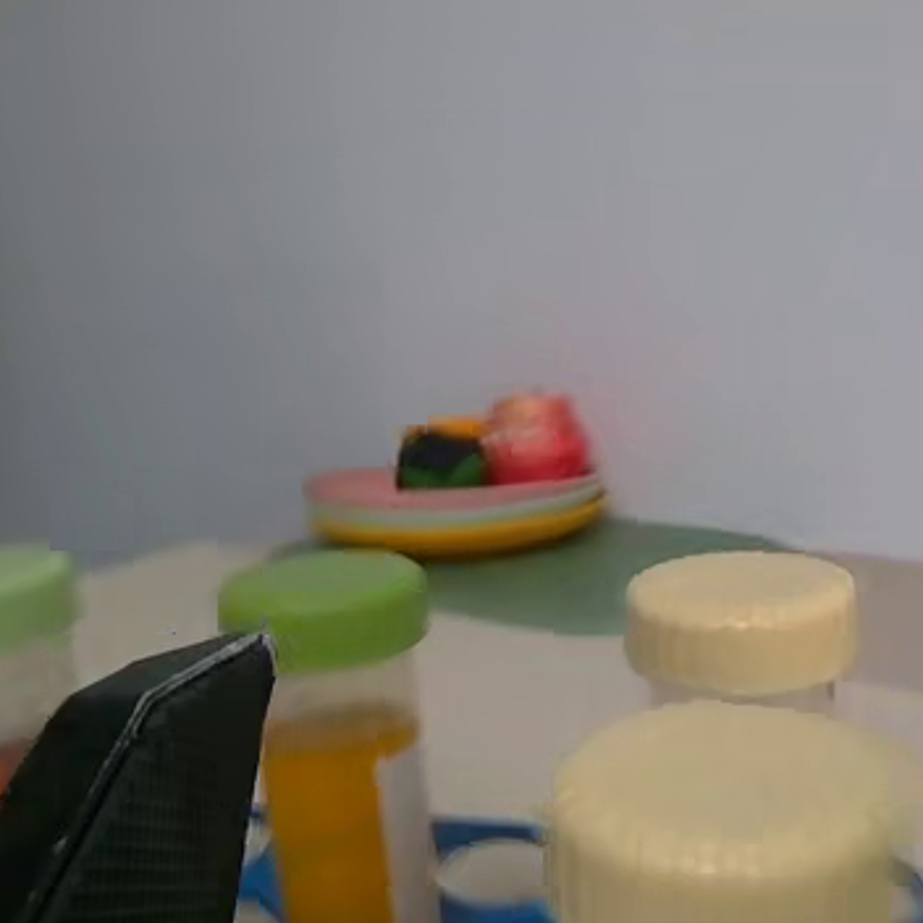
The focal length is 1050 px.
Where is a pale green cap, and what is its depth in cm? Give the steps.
Pixel: (339, 612)
Edge pixels: (222, 624), (425, 598)
Size in pixels = √((425 − 222)² + (624 − 598)²) = 205 px
Physical size ≈ 3.2 cm
Depth = focal length × physical size / size in pixels = 1050 × 3.2 / 205 = 16.4 cm
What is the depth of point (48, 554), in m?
0.198
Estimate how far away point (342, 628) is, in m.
0.159
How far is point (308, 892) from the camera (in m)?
0.173
